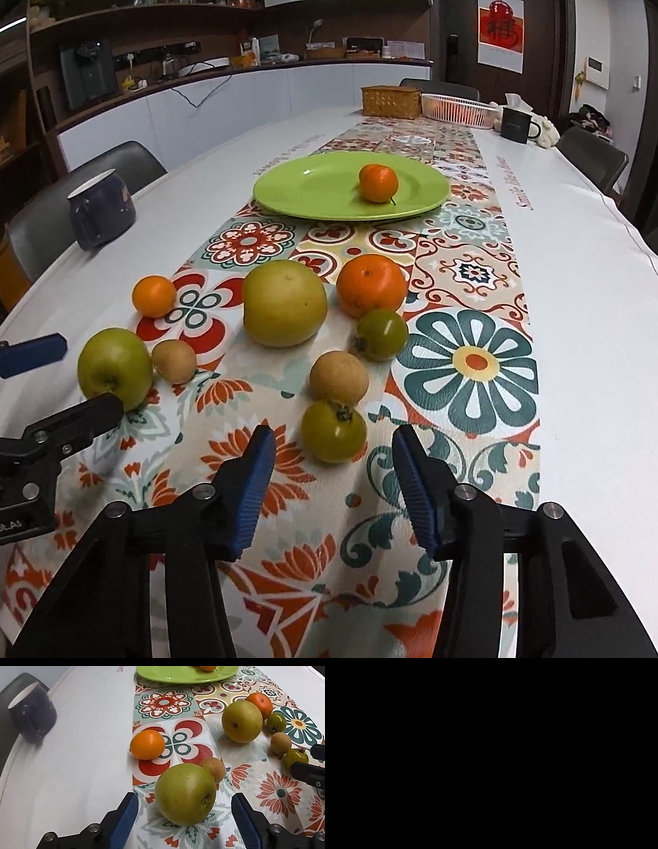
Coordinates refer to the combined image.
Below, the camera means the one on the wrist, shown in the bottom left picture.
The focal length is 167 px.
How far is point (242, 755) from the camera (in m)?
0.185
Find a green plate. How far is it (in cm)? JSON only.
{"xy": [160, 673], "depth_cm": 31.5}
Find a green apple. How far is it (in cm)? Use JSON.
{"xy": [186, 794], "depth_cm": 11.1}
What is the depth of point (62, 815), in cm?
13.9
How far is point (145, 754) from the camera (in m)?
0.168
